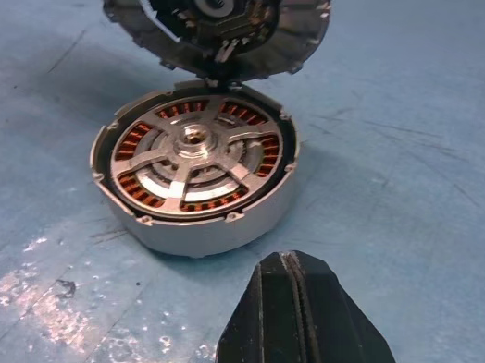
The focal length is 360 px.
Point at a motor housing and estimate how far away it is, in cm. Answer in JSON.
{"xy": [192, 236], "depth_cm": 14.9}
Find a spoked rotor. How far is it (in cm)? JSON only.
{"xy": [193, 157], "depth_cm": 16.9}
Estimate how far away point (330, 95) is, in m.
0.239
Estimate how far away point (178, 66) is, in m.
0.185
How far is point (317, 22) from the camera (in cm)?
15.0
